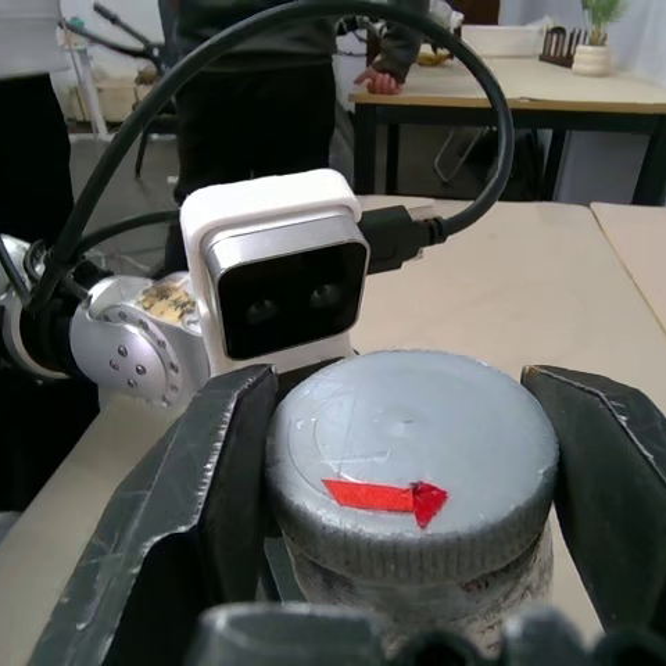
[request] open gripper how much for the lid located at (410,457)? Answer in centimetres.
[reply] 4.3
